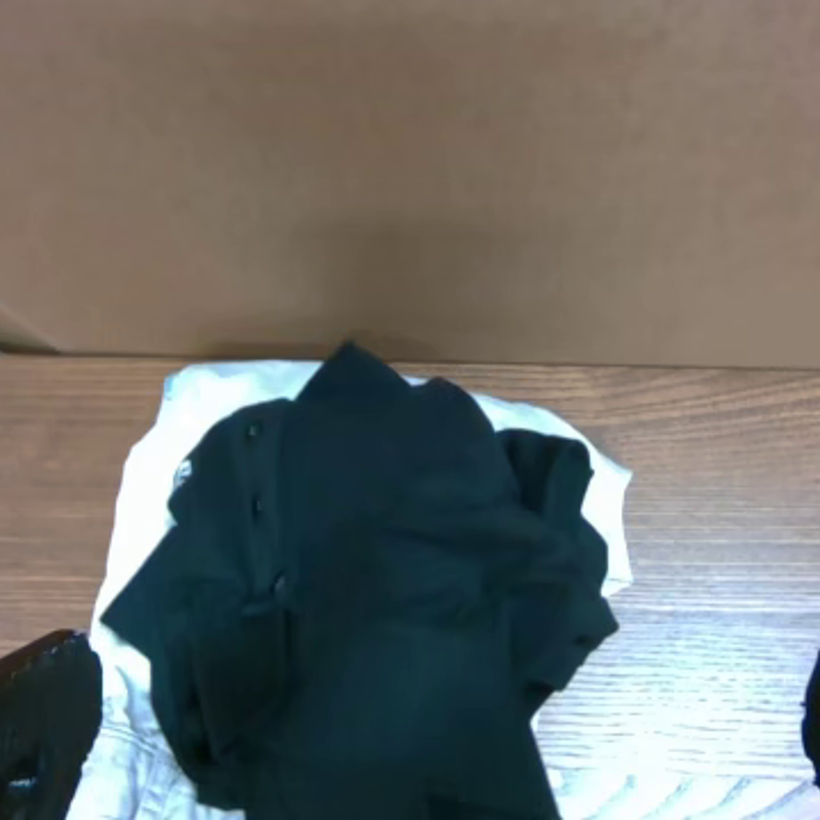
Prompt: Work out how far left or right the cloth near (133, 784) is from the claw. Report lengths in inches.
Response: 5.7 in left

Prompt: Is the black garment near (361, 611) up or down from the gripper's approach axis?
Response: down

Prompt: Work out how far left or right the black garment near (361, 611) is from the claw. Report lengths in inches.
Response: 1.6 in left

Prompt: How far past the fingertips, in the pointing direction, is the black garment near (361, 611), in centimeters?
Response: 17.3 cm

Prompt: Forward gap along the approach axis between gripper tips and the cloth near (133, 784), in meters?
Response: 0.150 m

